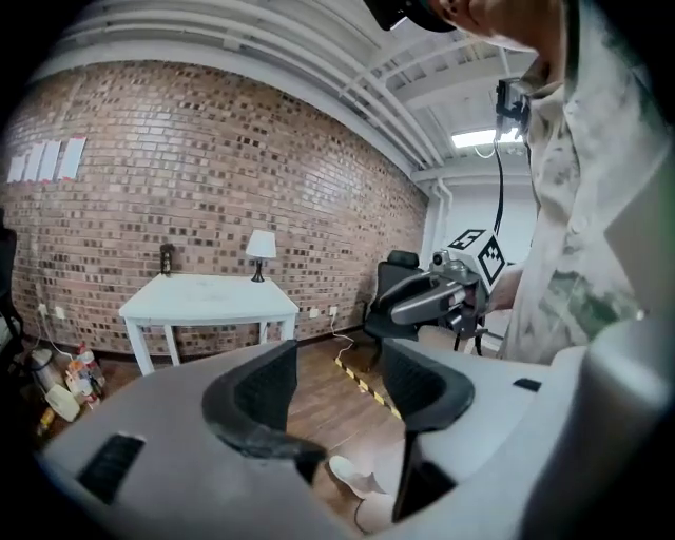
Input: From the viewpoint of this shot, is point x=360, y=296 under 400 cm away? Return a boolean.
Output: true
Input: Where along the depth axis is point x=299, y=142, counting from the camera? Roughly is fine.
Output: 108 cm
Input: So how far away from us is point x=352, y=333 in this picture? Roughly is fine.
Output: 198 cm
